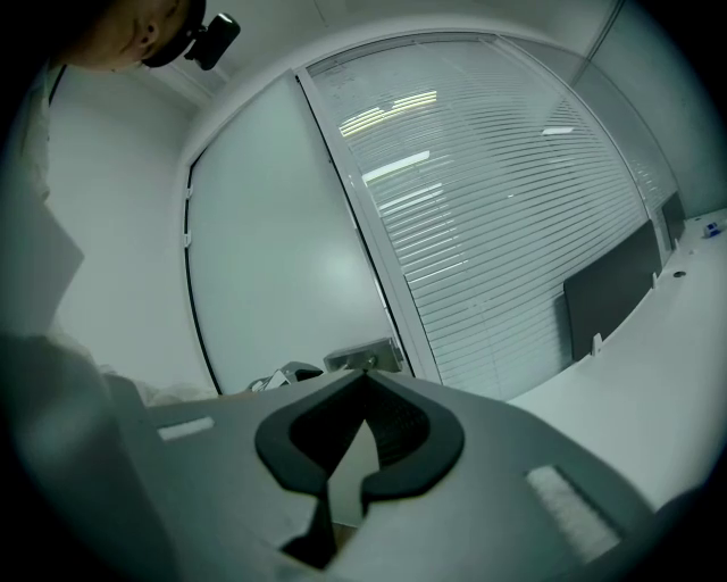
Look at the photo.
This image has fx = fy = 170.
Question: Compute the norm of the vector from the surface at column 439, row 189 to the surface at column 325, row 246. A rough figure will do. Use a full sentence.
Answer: A string stretched from the surface at column 439, row 189 to the surface at column 325, row 246 would measure 13 inches.

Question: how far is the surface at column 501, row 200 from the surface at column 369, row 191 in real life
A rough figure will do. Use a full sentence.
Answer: The surface at column 369, row 191 and the surface at column 501, row 200 sit about 14 inches from each other.

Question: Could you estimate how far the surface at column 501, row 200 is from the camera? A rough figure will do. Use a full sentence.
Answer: Relative to the camera, the surface at column 501, row 200 sits at a depth of 14 inches.

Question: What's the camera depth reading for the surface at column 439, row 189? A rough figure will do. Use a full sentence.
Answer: The camera is separated from the surface at column 439, row 189 by 15 inches.

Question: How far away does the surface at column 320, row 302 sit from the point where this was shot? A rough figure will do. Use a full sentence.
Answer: In camera coordinates, the surface at column 320, row 302 has a depth of 18 inches.

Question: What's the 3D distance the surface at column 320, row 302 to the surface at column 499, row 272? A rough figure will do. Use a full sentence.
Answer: The surface at column 320, row 302 and the surface at column 499, row 272 are 18 inches apart.

